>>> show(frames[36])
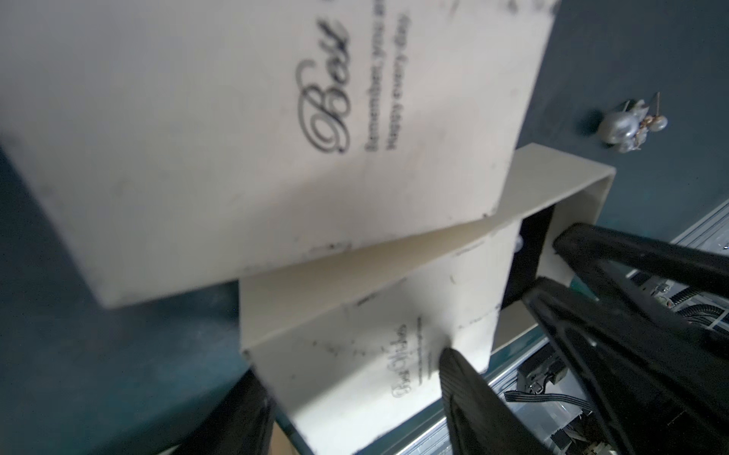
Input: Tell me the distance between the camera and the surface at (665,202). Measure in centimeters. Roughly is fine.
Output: 20
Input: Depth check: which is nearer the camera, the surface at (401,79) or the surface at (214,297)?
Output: surface at (401,79)
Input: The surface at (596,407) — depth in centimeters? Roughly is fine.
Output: 11
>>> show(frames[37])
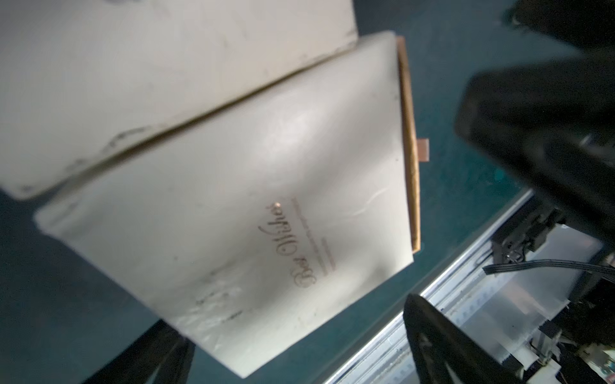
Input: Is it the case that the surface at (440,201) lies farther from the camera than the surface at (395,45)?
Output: yep
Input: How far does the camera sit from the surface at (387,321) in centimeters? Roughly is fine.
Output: 19
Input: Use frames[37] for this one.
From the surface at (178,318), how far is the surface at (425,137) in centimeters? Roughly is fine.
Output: 13
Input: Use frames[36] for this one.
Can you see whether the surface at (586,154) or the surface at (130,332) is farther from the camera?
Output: surface at (586,154)
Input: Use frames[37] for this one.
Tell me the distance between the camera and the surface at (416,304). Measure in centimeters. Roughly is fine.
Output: 9
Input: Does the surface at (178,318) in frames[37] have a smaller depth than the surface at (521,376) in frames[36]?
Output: yep
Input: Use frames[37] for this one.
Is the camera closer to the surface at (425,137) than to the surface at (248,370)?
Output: nope
